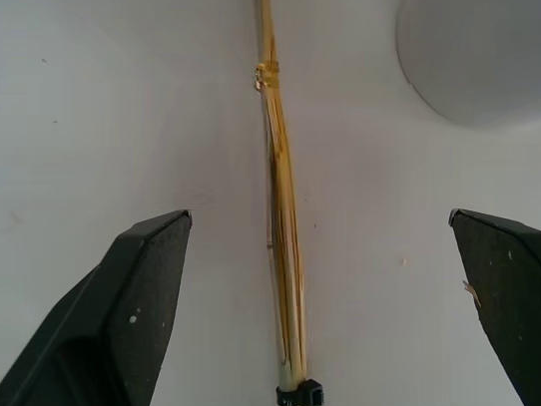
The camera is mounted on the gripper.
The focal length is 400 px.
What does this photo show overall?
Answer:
A slim bundle of golden, straw-like stems lies lengthwise on a pale surface, with a dark piece at its lower end. Two dark gripper fingers reach in from the left and right edges. Part of a smooth, rounded pale object is visible at the upper right.
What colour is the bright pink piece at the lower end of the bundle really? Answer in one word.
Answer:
Black
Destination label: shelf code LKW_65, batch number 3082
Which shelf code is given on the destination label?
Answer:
LKW_65
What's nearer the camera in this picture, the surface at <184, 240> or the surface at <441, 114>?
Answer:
The surface at <184, 240>
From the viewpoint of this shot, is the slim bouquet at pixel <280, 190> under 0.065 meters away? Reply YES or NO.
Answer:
NO
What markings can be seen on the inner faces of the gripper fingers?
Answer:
They have a few small pale specks.
